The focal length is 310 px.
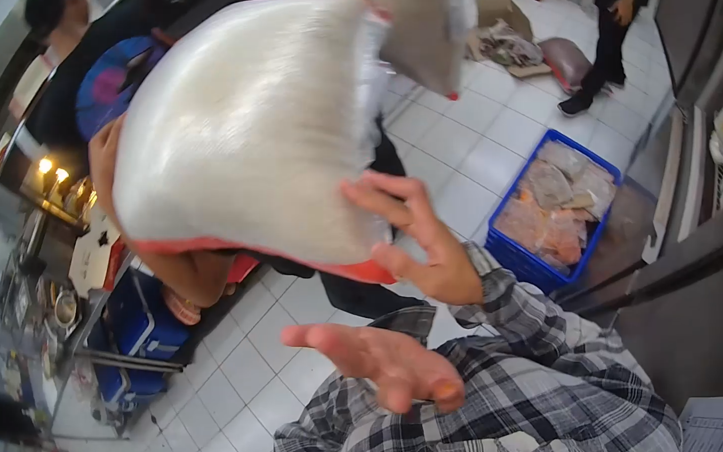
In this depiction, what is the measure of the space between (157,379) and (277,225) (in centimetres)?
209.1

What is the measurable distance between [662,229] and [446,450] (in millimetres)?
678

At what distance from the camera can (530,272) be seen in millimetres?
1122

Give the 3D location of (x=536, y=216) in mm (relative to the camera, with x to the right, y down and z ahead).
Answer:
(674, -25, 1049)

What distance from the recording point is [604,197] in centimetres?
96.8

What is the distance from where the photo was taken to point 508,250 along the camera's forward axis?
1.130 metres

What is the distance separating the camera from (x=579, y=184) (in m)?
1.028

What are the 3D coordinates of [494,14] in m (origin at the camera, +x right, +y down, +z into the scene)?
(1.054, -1.663, 1.846)

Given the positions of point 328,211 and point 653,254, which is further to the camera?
point 653,254

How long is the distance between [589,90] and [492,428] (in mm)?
2085

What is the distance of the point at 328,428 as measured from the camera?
0.322m

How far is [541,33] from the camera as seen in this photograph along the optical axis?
1.703 meters

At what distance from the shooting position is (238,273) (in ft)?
4.802

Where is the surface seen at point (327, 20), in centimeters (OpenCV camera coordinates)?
(-4.1, -23.1, 29.0)

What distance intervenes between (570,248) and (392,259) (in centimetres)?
107.1

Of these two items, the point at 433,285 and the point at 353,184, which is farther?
the point at 353,184

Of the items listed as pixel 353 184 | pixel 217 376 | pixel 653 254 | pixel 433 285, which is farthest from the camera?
pixel 217 376

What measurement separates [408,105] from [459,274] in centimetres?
181.9

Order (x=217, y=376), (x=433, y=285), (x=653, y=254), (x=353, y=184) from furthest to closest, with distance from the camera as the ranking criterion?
(x=217, y=376)
(x=653, y=254)
(x=353, y=184)
(x=433, y=285)

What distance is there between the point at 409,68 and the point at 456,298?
0.521 m

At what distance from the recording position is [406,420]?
0.855 ft

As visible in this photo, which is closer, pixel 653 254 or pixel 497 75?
pixel 653 254

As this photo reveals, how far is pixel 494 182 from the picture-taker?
1.613m
